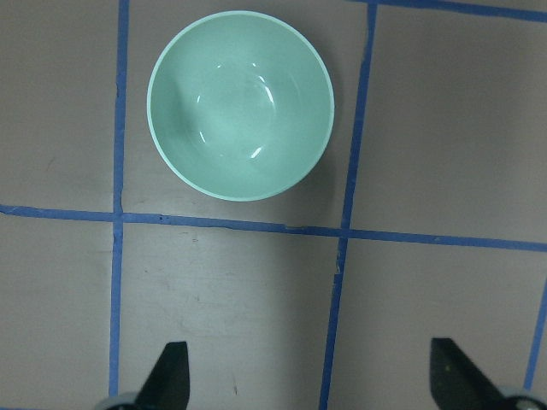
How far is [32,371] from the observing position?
1.450 ft

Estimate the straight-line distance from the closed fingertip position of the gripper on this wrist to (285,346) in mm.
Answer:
304

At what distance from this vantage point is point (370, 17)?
0.392 metres

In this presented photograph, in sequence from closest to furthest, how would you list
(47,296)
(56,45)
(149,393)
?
(149,393) < (56,45) < (47,296)

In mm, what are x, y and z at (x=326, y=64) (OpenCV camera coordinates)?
(50, -143, 399)

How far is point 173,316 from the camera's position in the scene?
43.7cm

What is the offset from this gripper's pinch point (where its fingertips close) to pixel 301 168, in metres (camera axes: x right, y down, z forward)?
(0.010, -0.090, 0.185)

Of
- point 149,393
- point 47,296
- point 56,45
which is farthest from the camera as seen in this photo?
point 47,296

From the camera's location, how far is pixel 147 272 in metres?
0.428

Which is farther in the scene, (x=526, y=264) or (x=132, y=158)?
(x=526, y=264)

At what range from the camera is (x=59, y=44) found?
38.7cm

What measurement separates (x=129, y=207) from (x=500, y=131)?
0.396 metres

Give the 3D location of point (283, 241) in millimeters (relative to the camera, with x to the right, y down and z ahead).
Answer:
(8, 37, 427)

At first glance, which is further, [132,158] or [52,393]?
[52,393]

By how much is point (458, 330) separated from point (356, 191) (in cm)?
20.1

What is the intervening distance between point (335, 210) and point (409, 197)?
8.1 centimetres

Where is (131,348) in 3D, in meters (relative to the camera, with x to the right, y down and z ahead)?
(-0.161, 0.159, 0.442)

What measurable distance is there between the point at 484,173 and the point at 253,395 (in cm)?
35.5

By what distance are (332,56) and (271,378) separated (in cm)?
35.7

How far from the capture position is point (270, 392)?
0.456 m

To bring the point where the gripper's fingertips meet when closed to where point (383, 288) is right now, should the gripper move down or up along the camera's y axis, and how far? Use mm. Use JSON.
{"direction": "down", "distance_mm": 33}

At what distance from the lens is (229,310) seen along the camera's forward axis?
0.438 meters

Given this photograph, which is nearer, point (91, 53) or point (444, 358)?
point (444, 358)

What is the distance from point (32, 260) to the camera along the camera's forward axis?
0.422 metres

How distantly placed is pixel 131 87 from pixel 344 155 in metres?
0.227

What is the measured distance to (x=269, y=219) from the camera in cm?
42.3

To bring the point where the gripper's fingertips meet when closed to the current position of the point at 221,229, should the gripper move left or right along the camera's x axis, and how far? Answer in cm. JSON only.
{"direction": "left", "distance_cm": 7.0}
